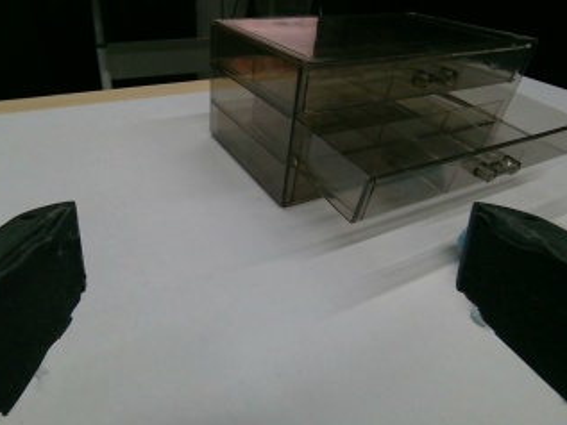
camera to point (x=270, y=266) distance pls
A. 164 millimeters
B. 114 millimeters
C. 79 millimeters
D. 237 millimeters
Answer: D
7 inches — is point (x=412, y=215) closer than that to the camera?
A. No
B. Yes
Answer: A
